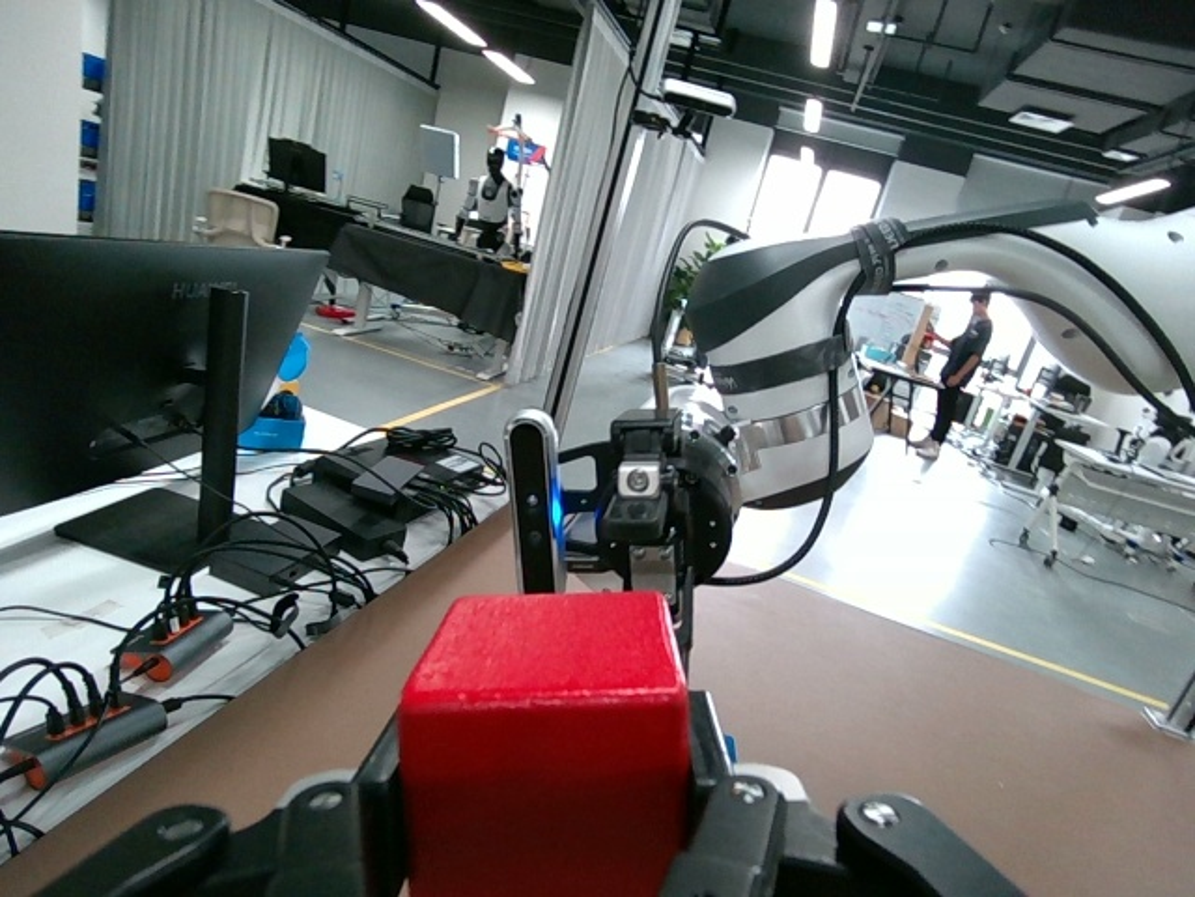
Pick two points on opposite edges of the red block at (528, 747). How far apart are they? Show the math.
Actual size ≈ 5.0 cm
Edge pixels: (399, 752), (688, 742)
Size in the image = √((688 − 399)² + (752 − 742)²) = 289 px
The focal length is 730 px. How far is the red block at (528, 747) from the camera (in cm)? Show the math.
Depth = focal length × actual size / size in the image = 730 × 5.0 / 289 = 12.6 cm
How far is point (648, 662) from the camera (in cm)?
13.5
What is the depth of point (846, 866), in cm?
10.4
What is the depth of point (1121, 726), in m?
1.164
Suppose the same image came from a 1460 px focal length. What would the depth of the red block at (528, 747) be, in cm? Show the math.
Depth = focal length × actual size / size in the image = 1460 × 5.0 / 289 = 25.3 cm
